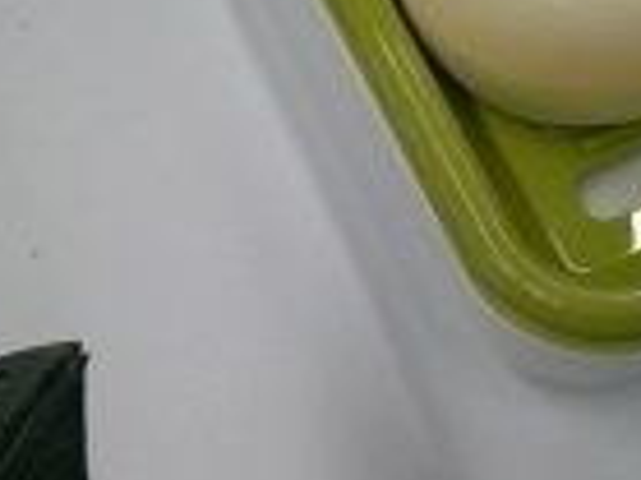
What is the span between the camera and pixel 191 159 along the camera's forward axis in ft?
0.635

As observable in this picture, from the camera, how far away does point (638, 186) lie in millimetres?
172

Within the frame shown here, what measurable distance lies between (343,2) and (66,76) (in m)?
0.069

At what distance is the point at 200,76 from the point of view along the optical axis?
0.201 m

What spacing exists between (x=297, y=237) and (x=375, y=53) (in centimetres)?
4.2

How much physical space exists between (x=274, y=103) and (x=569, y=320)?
3.23 inches

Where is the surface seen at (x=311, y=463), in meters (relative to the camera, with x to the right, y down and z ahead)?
(-0.002, 0.038, 0.168)

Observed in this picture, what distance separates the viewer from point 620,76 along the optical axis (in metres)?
0.152

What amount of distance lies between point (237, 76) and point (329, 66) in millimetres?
18

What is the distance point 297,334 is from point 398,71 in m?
0.051

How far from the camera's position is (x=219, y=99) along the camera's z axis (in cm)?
19.8

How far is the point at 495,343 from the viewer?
17.3 cm

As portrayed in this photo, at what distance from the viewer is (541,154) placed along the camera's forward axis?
0.174m

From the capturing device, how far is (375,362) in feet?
0.571

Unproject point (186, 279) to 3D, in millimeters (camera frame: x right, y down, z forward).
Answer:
(-25, 7, 184)

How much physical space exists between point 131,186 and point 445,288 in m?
0.063

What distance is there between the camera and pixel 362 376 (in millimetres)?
173

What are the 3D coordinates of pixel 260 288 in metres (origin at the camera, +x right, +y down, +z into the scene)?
(-0.011, 0.009, 0.182)
